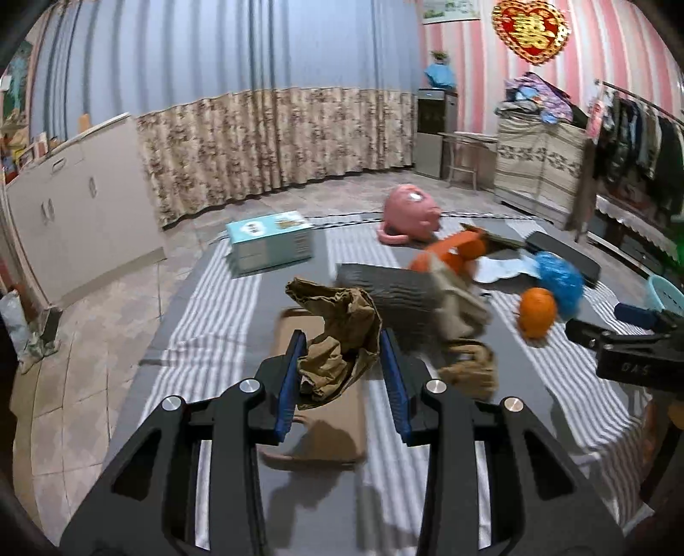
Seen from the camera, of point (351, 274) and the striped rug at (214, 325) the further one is the striped rug at (214, 325).
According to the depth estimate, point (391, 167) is 2.8 m from the camera.
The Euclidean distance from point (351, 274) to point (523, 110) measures 2.3 m.
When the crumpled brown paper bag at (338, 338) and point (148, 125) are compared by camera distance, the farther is point (148, 125).
